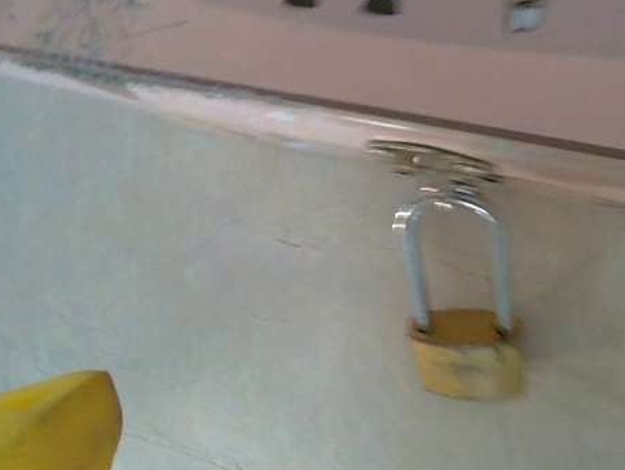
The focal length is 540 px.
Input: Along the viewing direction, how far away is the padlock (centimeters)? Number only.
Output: 14.0
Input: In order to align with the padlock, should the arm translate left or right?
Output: right
